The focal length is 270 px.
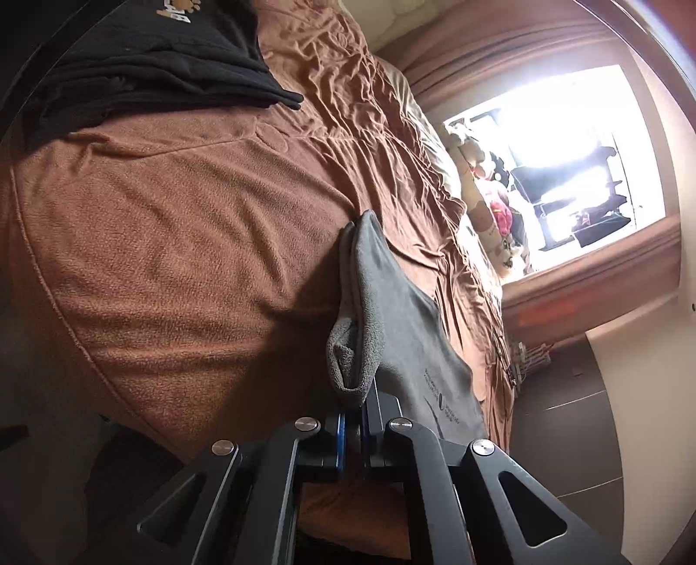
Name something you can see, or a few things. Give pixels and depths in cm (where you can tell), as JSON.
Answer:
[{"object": "grey garment", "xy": [404, 330]}, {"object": "black folded garment", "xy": [144, 65]}, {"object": "brown blanket", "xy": [173, 243], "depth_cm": 14.6}, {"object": "bright window", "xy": [565, 152]}]

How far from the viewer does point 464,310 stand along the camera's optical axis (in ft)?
2.418

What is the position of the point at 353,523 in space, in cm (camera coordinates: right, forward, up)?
(0.4, 18.4, -20.5)

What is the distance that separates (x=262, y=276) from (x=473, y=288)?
0.769 meters

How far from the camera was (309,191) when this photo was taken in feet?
0.972

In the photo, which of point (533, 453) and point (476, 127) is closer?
point (533, 453)

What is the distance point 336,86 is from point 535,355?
215.2 cm

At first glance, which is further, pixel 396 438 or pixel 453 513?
pixel 396 438

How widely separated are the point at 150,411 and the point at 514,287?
6.477 feet

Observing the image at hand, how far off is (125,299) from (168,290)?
0.030m

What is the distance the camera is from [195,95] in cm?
15.8

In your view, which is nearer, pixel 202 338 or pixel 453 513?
pixel 453 513

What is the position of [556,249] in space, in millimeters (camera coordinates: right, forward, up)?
(2051, 2030, 511)

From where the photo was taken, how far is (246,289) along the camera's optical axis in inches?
7.35

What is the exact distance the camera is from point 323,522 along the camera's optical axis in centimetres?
17.2

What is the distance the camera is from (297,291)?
0.233m

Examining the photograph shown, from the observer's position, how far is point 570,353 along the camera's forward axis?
165.1 centimetres

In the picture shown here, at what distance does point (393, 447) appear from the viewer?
0.074m
